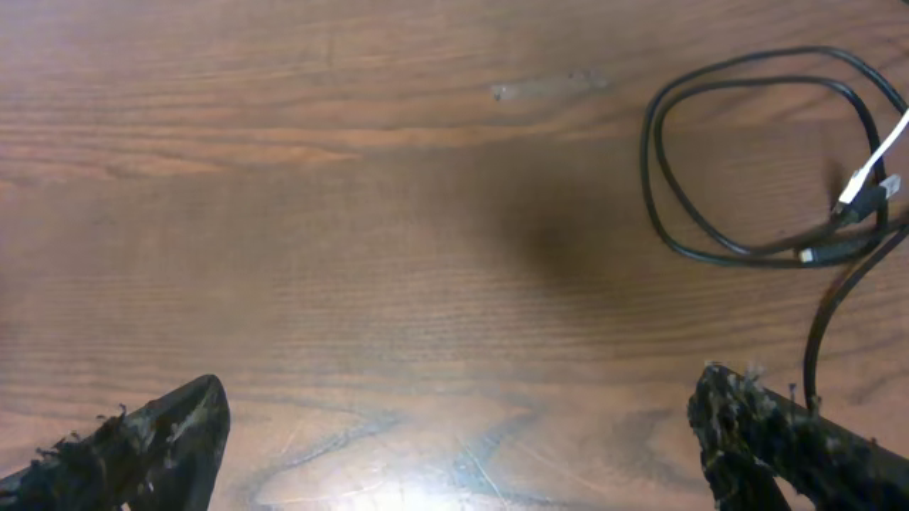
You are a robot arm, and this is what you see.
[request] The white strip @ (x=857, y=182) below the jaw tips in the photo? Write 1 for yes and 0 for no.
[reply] 0.
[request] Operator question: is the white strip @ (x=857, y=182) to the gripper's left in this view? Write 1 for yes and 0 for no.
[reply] 0
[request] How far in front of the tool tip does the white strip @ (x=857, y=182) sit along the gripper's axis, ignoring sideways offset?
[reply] About 202 mm.
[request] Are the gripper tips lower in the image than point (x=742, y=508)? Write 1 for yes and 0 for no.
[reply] 0.
